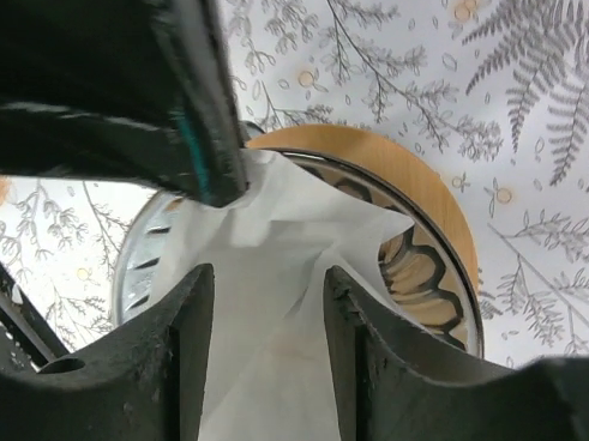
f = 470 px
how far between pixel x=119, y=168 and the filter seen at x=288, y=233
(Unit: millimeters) 53
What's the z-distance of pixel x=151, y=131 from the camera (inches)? 3.9
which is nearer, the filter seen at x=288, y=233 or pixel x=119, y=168 pixel x=119, y=168
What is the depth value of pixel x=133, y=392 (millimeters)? 62
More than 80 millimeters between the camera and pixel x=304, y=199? yes
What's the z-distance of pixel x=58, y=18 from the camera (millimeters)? 71
